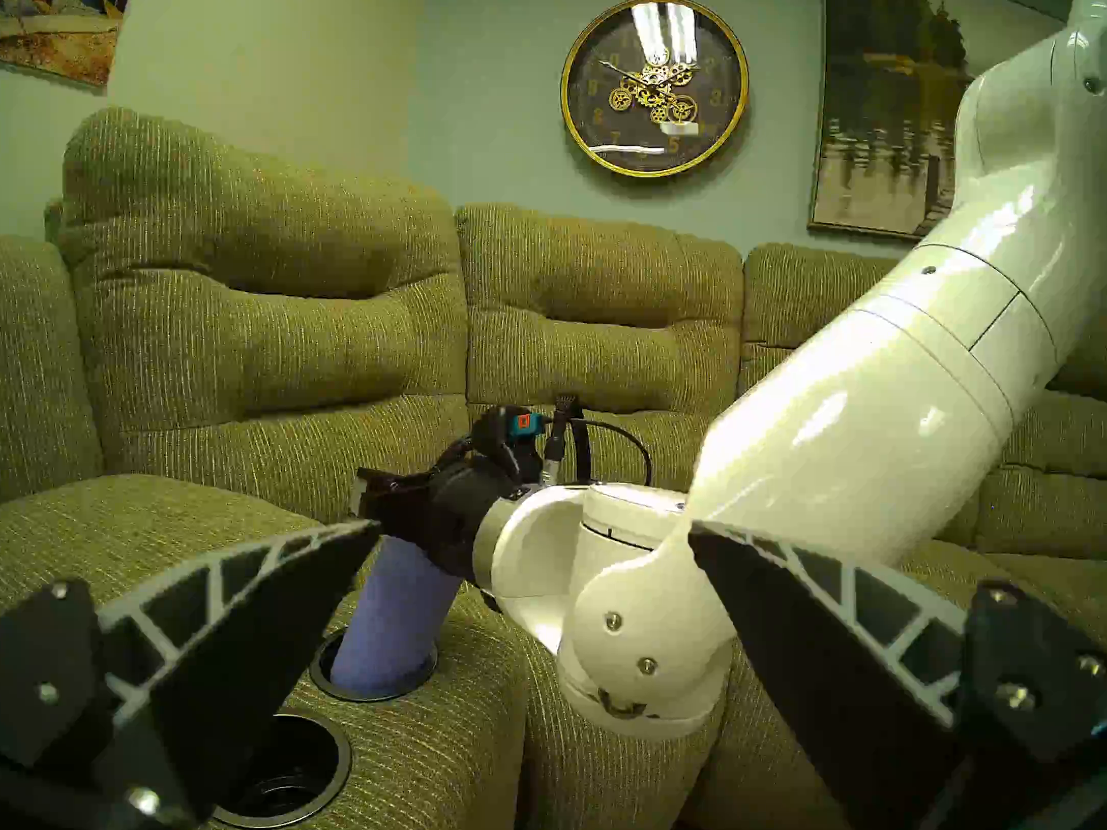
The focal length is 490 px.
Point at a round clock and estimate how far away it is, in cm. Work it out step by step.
Location: (653, 83)
Endpoints: (561, 87), (747, 87)
Size in pixels = 747 - 561 = 186 px
Actual size: about 59.0 cm
Distance = focal length * actual size / size in pixels = 490 * 59.0 / 186 = 155.4 cm
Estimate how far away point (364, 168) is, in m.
1.611
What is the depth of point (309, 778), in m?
0.291
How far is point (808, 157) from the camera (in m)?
1.418
